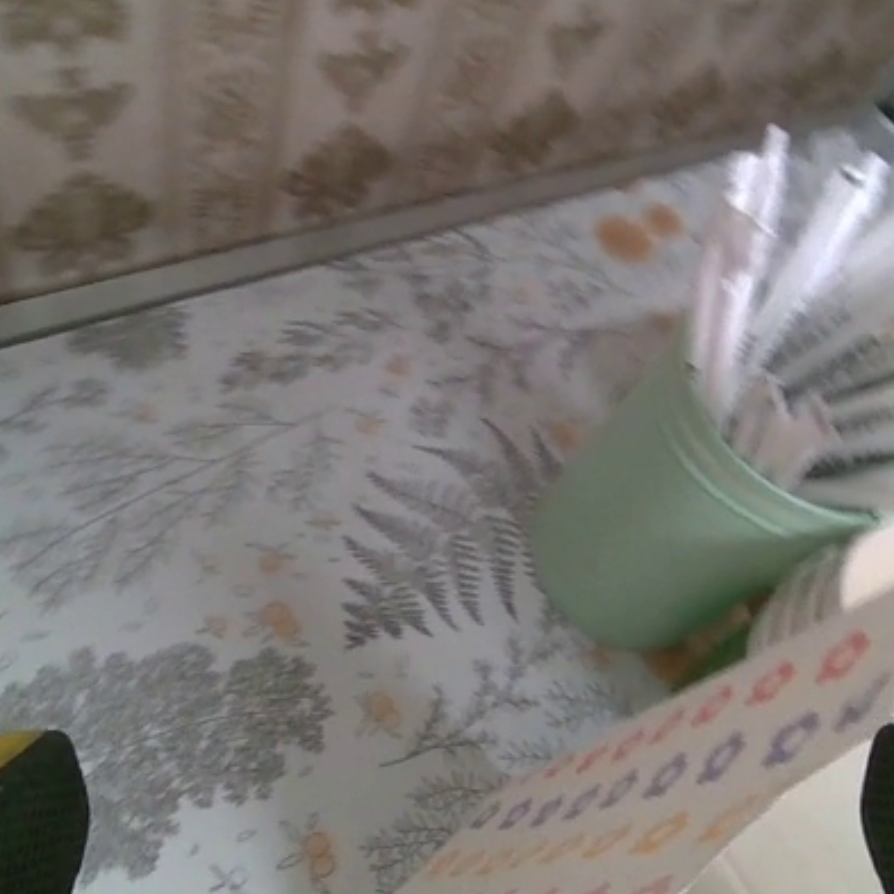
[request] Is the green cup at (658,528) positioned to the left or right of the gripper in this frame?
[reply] right
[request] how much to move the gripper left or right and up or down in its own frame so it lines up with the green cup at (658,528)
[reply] right 7.7 centimetres, down 11.0 centimetres
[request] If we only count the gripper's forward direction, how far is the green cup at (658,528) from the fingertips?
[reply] 23.1 centimetres
